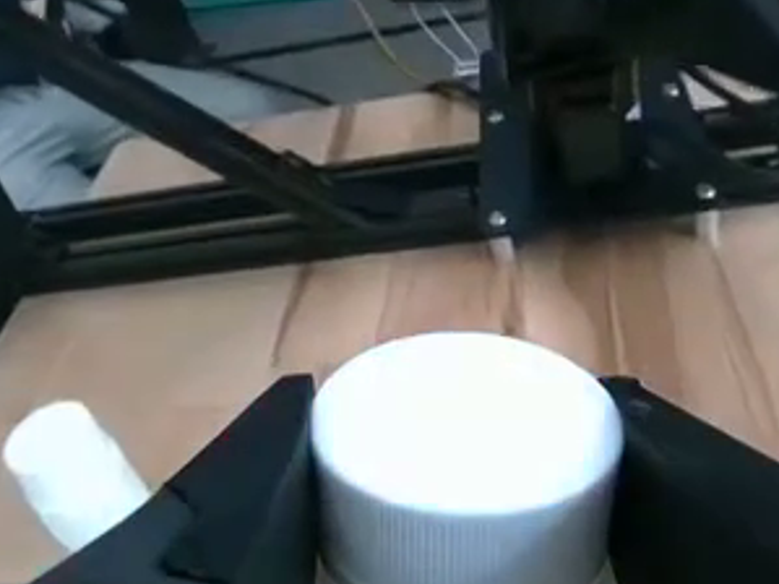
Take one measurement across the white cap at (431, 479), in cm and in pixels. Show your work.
Actual size ≈ 3.0 cm
Edges: (321, 479), (613, 479)
Apparent size = 613 − 321 = 292 px
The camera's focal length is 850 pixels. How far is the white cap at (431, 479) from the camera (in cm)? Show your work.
Distance = focal length × actual size ÷ apparent size = 850 × 3.0 ÷ 292 = 8.7 cm
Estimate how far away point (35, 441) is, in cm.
32.6
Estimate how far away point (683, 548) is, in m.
0.078
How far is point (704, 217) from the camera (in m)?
0.432
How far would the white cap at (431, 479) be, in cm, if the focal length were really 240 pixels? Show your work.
Distance = focal length × actual size ÷ apparent size = 240 × 3.0 ÷ 292 = 2.5 cm
